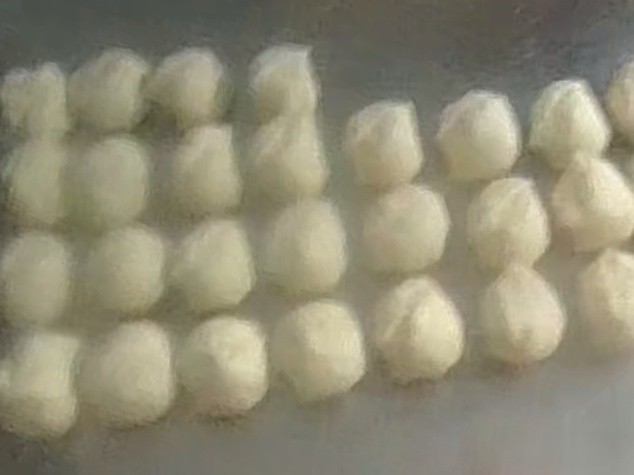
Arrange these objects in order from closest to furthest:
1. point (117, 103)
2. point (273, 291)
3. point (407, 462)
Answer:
point (407, 462), point (273, 291), point (117, 103)

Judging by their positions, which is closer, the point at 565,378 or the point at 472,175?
the point at 565,378

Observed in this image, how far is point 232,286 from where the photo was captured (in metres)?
0.534

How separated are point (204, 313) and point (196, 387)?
0.169 feet

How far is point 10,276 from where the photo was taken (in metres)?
0.524

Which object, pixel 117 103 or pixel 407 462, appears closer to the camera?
pixel 407 462

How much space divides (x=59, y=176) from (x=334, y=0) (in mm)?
255

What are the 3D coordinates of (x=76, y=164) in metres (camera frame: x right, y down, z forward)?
(-0.151, -0.046, 0.574)

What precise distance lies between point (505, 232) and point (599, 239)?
57 mm

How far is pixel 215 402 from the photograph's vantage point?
49.0 centimetres

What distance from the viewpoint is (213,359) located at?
0.487 meters

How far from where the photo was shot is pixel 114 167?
1.885 ft

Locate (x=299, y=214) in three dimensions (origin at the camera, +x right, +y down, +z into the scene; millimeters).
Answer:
(-11, -13, 543)

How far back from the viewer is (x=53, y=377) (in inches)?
19.35

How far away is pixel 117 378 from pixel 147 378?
1.5 cm

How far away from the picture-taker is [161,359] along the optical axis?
1.613ft

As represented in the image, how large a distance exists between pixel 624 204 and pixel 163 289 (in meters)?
0.275

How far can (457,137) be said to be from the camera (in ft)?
1.859

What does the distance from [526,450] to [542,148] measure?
188 millimetres

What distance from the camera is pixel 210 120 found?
594 millimetres

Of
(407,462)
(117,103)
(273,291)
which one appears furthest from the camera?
(117,103)

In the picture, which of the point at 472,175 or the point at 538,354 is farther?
the point at 472,175

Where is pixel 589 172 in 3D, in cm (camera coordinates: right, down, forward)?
(16.0, -3.8, 53.5)
